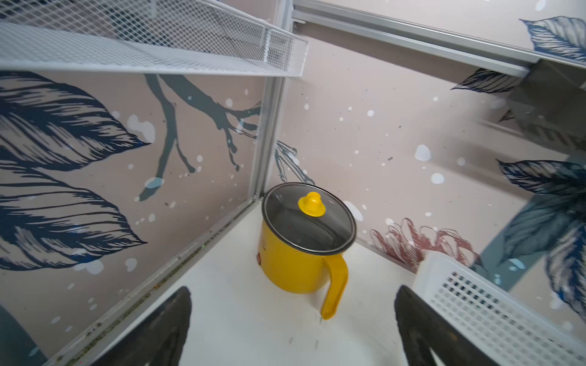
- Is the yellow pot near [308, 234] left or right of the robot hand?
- Right.
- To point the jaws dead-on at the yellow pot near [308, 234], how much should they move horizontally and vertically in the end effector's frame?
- Right 2.5 cm, down 12.7 cm.
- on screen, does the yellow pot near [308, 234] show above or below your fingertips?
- Above.
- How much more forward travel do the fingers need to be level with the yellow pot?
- 18.5 cm.
